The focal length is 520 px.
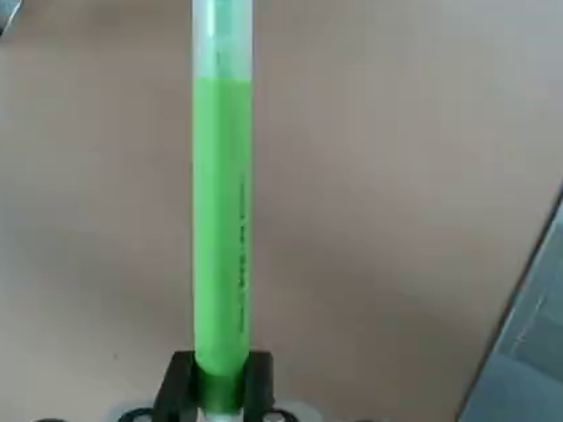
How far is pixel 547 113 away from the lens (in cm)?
51.7

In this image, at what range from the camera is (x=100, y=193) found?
1.639ft

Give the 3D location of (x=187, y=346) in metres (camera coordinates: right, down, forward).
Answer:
(-0.091, 0.130, 0.489)

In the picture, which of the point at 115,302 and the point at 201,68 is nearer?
the point at 201,68

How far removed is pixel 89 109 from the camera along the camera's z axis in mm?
506

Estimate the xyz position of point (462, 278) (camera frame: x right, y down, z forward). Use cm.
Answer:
(17.1, 6.5, 50.1)

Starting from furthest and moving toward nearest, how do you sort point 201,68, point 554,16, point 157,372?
point 554,16 > point 157,372 > point 201,68

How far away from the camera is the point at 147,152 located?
50.4 cm

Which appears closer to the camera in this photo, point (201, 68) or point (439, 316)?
point (201, 68)

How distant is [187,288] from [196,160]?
0.37 metres

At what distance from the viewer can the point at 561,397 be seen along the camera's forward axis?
19.32 inches

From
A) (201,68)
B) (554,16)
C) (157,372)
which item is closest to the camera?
(201,68)

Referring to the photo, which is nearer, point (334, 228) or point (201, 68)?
point (201, 68)

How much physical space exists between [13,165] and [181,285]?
0.680 ft

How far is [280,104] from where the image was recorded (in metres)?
0.51

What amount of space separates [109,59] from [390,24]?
0.931 ft

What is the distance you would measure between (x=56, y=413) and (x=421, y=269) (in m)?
0.38

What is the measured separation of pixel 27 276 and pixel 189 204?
0.573ft

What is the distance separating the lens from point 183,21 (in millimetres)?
516

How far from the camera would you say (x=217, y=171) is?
0.438 ft

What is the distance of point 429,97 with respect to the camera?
51.5 centimetres

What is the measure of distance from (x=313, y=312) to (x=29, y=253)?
283 millimetres

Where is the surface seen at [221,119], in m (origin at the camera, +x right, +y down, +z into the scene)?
(-0.015, -0.023, 0.130)
